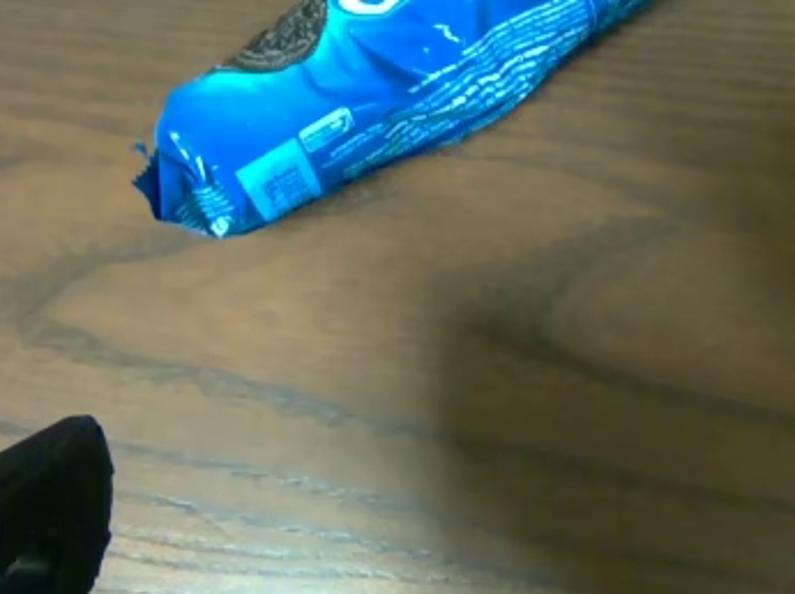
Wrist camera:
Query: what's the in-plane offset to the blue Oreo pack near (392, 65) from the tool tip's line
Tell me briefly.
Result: That's 0.7 in to the left and 0.9 in up.
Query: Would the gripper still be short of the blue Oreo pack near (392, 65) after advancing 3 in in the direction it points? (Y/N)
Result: Y.
